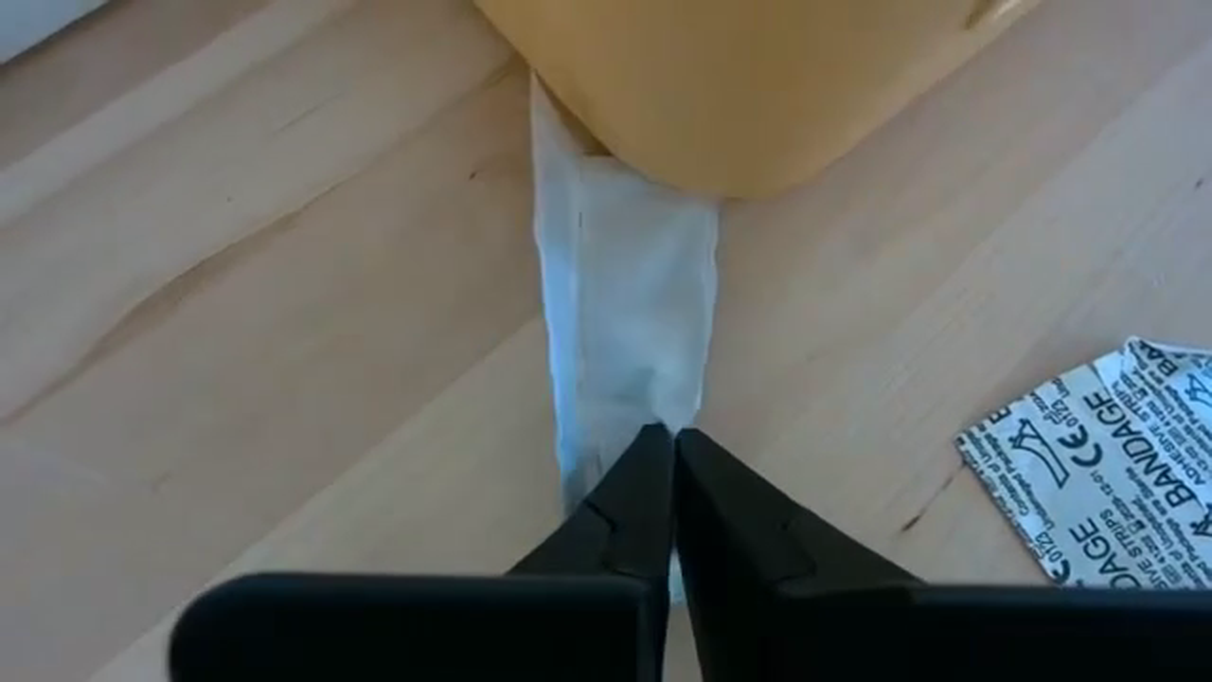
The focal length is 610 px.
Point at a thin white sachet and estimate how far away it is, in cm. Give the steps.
Pixel: (635, 305)
Edges: (542, 296), (716, 290)
Size in pixels = sqrt((716 - 542)**2 + (296 - 290)**2) = 174 px
Actual size ~ 3.1 cm
Distance from the camera = focal length * actual size / size in pixels = 610 * 3.1 / 174 = 10.9 cm
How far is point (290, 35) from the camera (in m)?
0.121
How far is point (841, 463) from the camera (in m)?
0.104
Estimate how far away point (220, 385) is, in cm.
10.7
